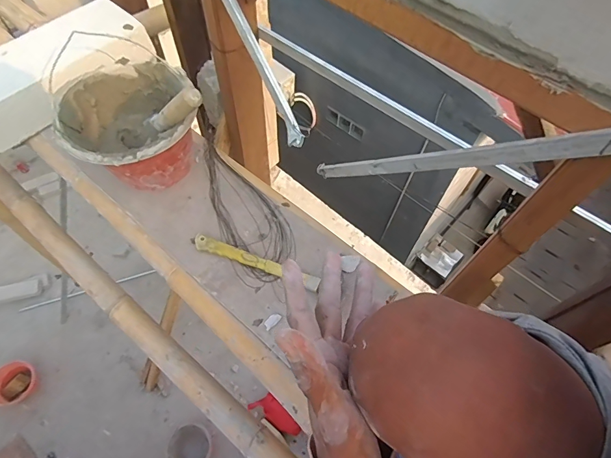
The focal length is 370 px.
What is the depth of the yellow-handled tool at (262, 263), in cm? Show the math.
Opposite edges: (193, 240), (318, 285)
True size across the line of sight ≈ 24.5 cm
Apparent size = √((318 - 193)² + (285 - 240)²) = 133 px
Depth = focal length × true size / apparent size = 370 × 24.5 / 133 = 68.2 cm
